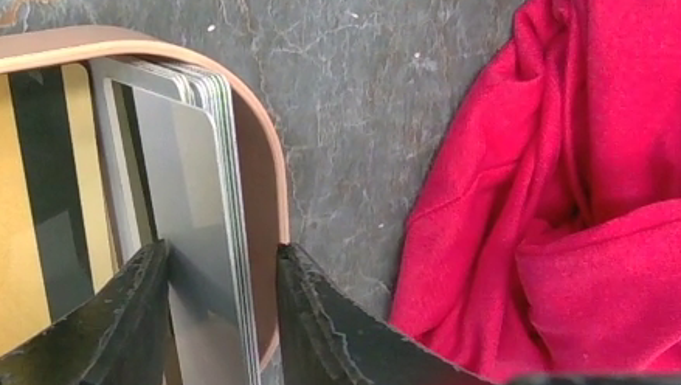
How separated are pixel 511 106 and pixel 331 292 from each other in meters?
0.136

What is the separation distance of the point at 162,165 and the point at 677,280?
0.136 m

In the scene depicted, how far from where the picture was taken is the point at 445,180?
0.748 feet

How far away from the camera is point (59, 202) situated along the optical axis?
0.528 ft

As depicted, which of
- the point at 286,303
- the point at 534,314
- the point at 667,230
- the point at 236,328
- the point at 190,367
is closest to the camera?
the point at 286,303

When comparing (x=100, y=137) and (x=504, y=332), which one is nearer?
(x=100, y=137)

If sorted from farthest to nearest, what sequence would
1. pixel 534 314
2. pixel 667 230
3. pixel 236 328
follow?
pixel 534 314
pixel 667 230
pixel 236 328

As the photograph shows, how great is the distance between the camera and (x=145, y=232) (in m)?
0.159

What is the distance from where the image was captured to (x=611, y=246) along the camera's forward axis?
0.628 ft

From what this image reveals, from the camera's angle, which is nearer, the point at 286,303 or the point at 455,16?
the point at 286,303

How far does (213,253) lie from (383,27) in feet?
0.347

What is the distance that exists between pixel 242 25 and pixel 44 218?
76 millimetres

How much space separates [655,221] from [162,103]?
5.24 inches

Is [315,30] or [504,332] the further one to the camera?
[504,332]

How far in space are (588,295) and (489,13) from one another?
3.71 inches

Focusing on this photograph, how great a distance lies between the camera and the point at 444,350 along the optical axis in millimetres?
241

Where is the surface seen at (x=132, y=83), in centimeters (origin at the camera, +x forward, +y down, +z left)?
(13.8, -2.3, 4.4)

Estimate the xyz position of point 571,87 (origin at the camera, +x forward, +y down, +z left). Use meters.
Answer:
(0.221, -0.033, -0.070)

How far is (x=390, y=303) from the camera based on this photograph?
250 mm

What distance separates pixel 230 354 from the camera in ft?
0.472

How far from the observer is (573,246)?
0.196m

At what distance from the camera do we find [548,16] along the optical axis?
0.752 feet

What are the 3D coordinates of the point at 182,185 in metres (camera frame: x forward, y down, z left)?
(0.135, -0.001, 0.033)
